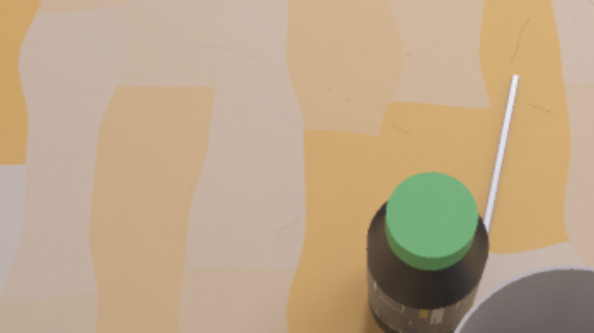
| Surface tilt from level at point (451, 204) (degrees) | 0 |
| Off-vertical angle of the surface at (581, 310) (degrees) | 7 |
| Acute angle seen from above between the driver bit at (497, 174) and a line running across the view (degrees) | 76 |
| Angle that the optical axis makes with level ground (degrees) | 66 |
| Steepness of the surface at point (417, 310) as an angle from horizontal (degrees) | 89 |
